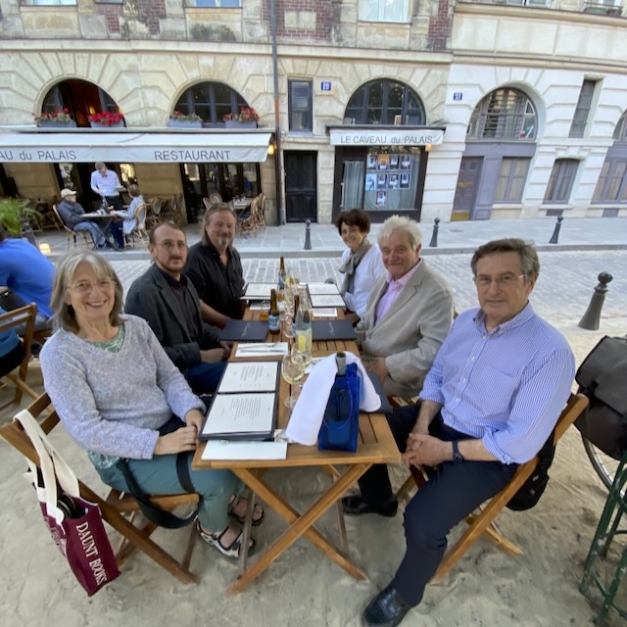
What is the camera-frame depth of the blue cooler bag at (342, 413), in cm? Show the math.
Opposite edges: (347, 364), (340, 451)
Physical span across the view ≈ 33.5 cm
Span in the image = √((347 - 340)² + (451 - 364)²) = 87 px
Focal length ≈ 350 px
Distance from the camera = focal length × physical span / span in the image = 350 × 33.5 / 87 = 134.8 cm
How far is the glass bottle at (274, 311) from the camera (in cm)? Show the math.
Opposite edges: (274, 288), (274, 334)
Physical span across the view ≈ 32.4 cm
Span in the image = 334 - 288 = 46 px
Distance from the camera = focal length × physical span / span in the image = 350 × 32.4 / 46 = 246.5 cm
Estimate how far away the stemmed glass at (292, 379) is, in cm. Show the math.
Opposite edges: (292, 349), (292, 410)
Physical span across the view ≈ 30.5 cm
Span in the image = 410 - 349 = 61 px
Distance from the camera = focal length × physical span / span in the image = 350 × 30.5 / 61 = 175.0 cm
